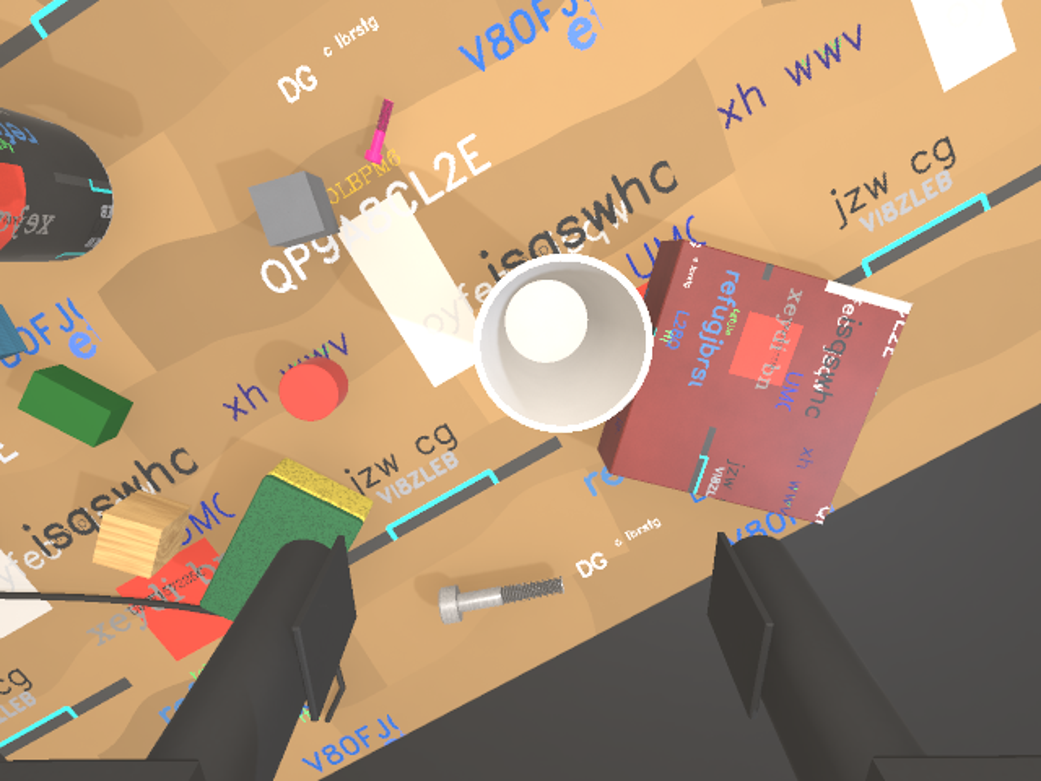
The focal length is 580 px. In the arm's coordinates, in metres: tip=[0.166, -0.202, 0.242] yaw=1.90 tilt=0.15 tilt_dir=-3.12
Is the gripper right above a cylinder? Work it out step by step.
Cylinder: pixel (313, 389)
Going straight down, the gripper lands at: (509, 365)
Offset right in the image ≈ -0.111 m
Offset up in the image ≈ -0.015 m
Image right, in the arm's axes = (cos(yaw), sin(yaw)) = (cos(1.90), sin(1.90)) = (-0.323, 0.946)
Image up, in the arm's axes = (-sin(yaw), cos(yaw)) = (-0.946, -0.323)
Move = offset right * image right + offset up * image up = -0.111 * (-0.323, 0.946) + (-0.015) * (-0.946, -0.323) = (0.050, -0.100) m
Target = tip + move = (0.166, -0.202) + (0.050, -0.100) = (0.216, -0.302) m
Distance to move = sqrt(0.050^2 + (-0.100)^2) = 0.112 m
Lined up (within 0.02 m)? 0.112 >= 0.02, so no
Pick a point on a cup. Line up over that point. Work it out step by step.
Cup: pixel (563, 342)
Going straight down, the gripper lands at: (509, 365)
Offset right in the image ≈ 0.034 m
Offset up in the image ≈ 0.006 m
Image right, in the arm's axes = (cos(yaw), sin(yaw)) = (cos(1.90), sin(1.90)) = (-0.323, 0.946)
Image up, in the arm's axes = (-sin(yaw), cos(yaw)) = (-0.946, -0.323)
Move = offset right * image right + offset up * image up = 0.034 * (-0.323, 0.946) + 0.006 * (-0.946, -0.323) = (-0.017, 0.030) m
Target = tip + move = (0.166, -0.202) + (-0.017, 0.030) = (0.149, -0.172) m
Distance to move = sqrt((-0.017)^2 + 0.030^2) = 0.034 m
Lined up before the move (within 0.02 m)? 0.034 >= 0.02, so no
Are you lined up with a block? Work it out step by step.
Block: pixel (142, 534)
Going straight down, the gripper lands at: (509, 365)
Offset right in the image ≈ -0.214 m
Offset up in the image ≈ -0.096 m
Image right, in the arm's axes = (cos(yaw), sin(yaw)) = (cos(1.90), sin(1.90)) = (-0.323, 0.946)
Image up, in the arm's axes = (-sin(yaw), cos(yaw)) = (-0.946, -0.323)
Move = offset right * image right + offset up * image up = -0.214 * (-0.323, 0.946) + (-0.096) * (-0.946, -0.323) = (0.160, -0.171) m
Target = tip + move = (0.166, -0.202) + (0.160, -0.171) = (0.326, -0.373) m
Distance to move = sqrt(0.160^2 + (-0.171)^2) = 0.234 m
Lined up (within 0.02 m)? 0.234 >= 0.02, so no
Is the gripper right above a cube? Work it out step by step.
Cube: pixel (293, 209)
Going straight down, the gripper lands at: (509, 365)
Offset right in the image ≈ -0.109 m
Offset up in the image ≈ 0.083 m
Image right, in the arm's axes = (cos(yaw), sin(yaw)) = (cos(1.90), sin(1.90)) = (-0.323, 0.946)
Image up, in the arm's axes = (-sin(yaw), cos(yaw)) = (-0.946, -0.323)
Move = offset right * image right + offset up * image up = -0.109 * (-0.323, 0.946) + 0.083 * (-0.946, -0.323) = (-0.043, -0.130) m
Target = tip + move = (0.166, -0.202) + (-0.043, -0.130) = (0.123, -0.332) m
Distance to move = sqrt((-0.043)^2 + (-0.130)^2) = 0.137 m
Lined up (within 0.02 m)? 0.137 >= 0.02, so no
